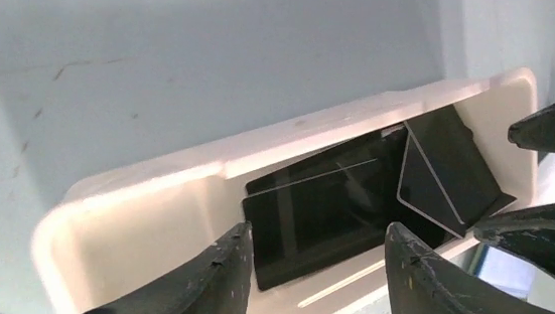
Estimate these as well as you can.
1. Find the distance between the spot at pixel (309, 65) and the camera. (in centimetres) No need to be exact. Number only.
25
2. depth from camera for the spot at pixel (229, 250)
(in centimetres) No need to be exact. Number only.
12
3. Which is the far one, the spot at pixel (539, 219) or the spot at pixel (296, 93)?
spot at pixel (296, 93)
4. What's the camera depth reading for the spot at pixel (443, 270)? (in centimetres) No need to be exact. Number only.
10
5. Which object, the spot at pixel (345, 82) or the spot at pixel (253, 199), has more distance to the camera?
spot at pixel (345, 82)
